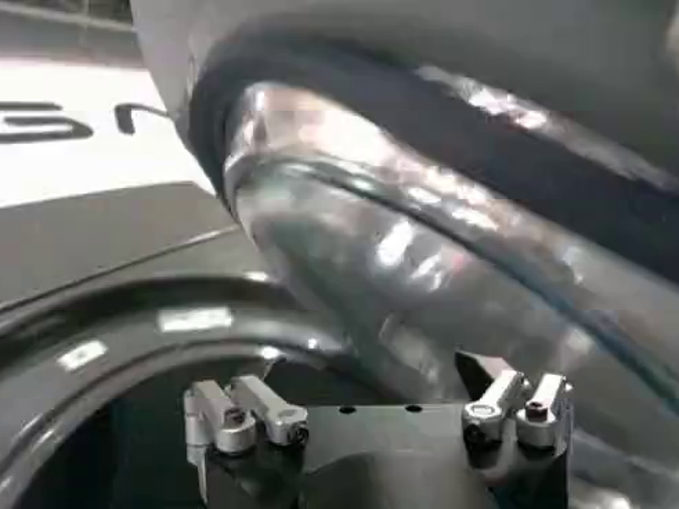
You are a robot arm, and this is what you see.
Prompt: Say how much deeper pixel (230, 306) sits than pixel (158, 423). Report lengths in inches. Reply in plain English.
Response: 3.7 inches farther.

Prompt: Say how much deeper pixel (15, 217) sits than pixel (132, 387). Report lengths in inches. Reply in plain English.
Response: 3.2 inches farther.

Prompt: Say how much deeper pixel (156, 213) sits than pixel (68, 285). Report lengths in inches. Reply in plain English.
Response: 6.1 inches farther.

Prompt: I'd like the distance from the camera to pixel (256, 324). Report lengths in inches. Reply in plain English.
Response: Close to 19.1 inches.

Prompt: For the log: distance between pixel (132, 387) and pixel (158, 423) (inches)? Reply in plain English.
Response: Around 1.5 inches, point to point.

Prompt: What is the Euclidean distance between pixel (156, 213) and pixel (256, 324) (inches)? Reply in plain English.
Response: Just about 8.5 inches.

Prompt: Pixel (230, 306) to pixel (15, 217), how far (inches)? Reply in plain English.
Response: Just about 9.3 inches.

